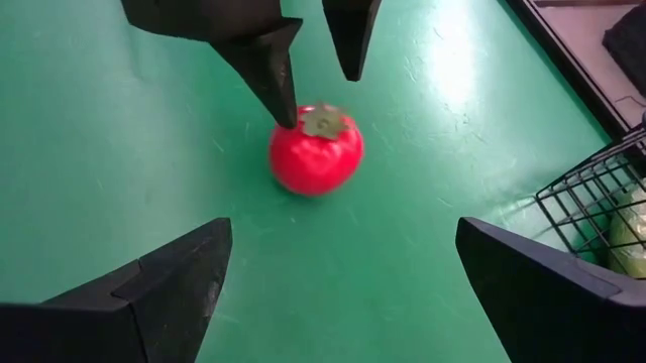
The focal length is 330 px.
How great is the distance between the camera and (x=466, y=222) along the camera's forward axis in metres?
0.10

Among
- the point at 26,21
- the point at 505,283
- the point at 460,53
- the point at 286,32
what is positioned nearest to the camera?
the point at 505,283

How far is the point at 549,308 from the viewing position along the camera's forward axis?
2.76 inches

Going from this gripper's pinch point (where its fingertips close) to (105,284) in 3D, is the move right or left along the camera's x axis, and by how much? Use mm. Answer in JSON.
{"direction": "left", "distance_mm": 53}

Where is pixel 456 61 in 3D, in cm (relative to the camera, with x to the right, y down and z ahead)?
(16.5, -14.9, 40.0)

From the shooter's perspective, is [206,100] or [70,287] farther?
[206,100]

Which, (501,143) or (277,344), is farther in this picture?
(501,143)

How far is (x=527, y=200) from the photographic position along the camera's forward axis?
0.34 m

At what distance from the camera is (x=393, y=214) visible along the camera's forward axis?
0.29 m

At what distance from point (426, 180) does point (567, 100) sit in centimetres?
26.5

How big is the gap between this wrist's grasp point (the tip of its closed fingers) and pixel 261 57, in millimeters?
103

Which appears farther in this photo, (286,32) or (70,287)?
(70,287)

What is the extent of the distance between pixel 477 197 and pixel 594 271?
10.68 inches

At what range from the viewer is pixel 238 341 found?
225mm

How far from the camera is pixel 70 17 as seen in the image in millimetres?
300

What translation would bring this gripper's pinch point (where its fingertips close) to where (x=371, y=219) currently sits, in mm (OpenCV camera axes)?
(32, 14, 177)

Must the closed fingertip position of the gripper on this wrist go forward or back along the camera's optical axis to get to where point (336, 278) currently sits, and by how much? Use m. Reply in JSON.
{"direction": "forward", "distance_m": 0.149}

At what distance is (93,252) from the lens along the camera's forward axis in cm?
22.7

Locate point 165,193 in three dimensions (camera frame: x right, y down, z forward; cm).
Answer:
(-12.4, 0.9, 25.5)

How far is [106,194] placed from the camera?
0.24m

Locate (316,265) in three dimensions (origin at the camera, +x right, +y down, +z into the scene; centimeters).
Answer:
(-0.5, 6.6, 25.8)

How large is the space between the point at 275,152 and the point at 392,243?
0.13 meters

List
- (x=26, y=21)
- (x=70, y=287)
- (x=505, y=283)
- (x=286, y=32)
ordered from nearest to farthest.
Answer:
(x=505, y=283) → (x=286, y=32) → (x=70, y=287) → (x=26, y=21)

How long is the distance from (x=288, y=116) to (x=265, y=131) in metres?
0.10

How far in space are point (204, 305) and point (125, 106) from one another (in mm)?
254

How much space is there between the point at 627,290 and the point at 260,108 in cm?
28.6

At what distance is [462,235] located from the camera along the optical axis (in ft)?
0.34
